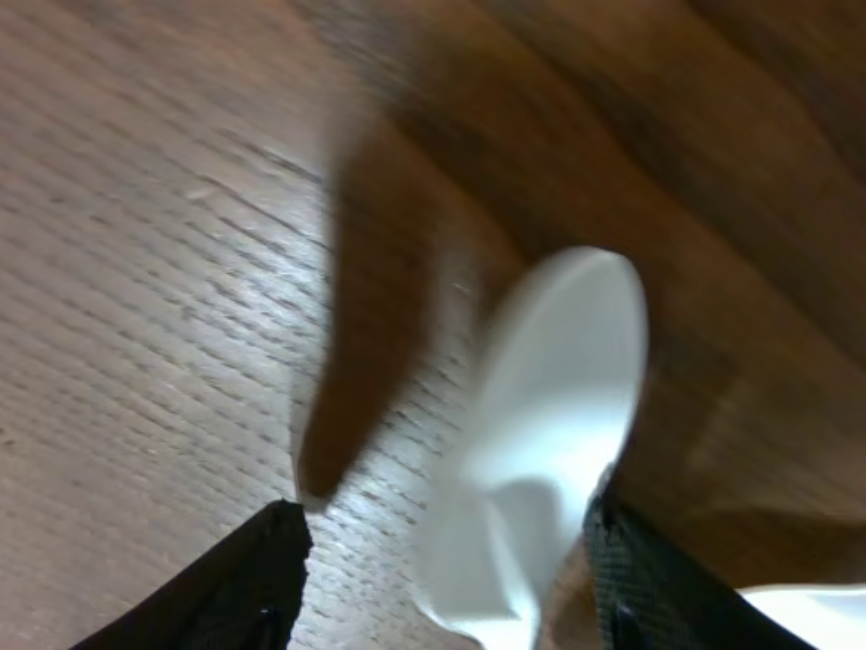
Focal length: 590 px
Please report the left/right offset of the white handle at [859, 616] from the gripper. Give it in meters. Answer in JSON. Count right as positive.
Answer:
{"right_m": 0.072}
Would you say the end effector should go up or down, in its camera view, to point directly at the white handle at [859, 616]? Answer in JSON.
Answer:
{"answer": "down"}
